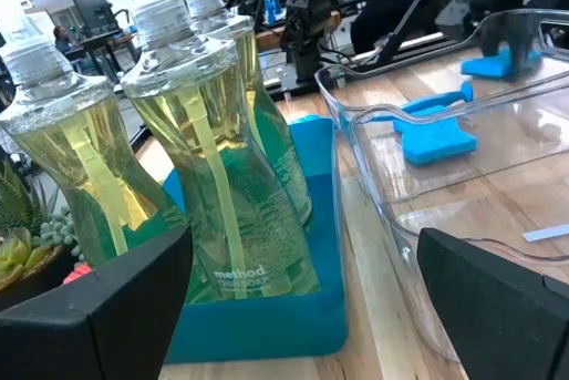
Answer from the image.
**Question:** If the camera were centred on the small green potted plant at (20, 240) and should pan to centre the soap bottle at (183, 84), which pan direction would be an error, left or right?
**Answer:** Left.

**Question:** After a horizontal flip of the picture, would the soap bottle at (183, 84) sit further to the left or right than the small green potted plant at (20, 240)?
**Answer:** Left.

